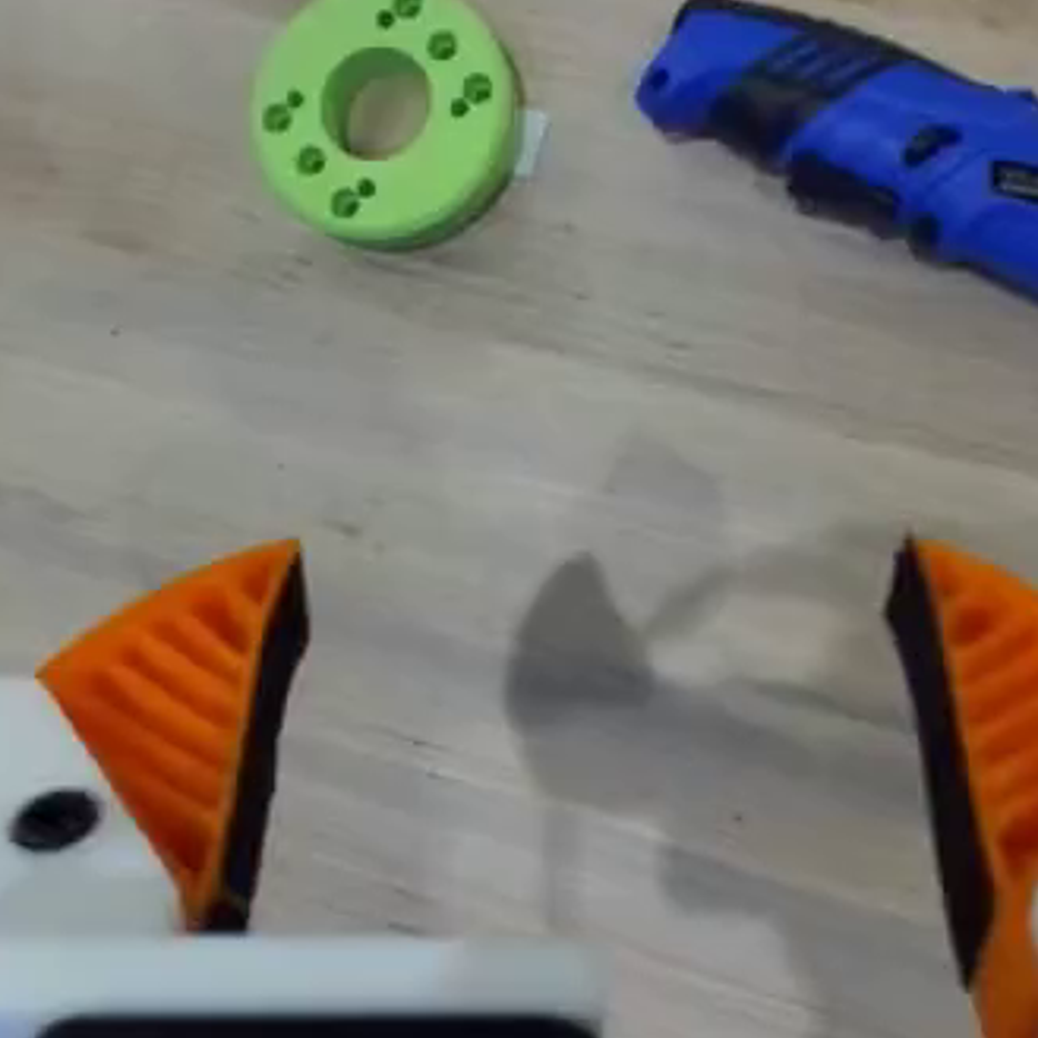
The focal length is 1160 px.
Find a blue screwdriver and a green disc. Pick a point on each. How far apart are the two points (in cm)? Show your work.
Blue screwdriver: at (925, 153), depth ≈ 33.3 cm
Green disc: at (392, 200), depth ≈ 37.8 cm
Offset in the image plane ≈ 16.1 cm
Depth offset = 37.8 - 33.3 = 4.5 cm
Total distance = √(offset in the image plane² + depth offset²) = √(16.1² + 4.5²) = 16.7 cm
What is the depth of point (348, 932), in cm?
39.3
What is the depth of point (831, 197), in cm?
35.4
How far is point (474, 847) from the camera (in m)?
0.388
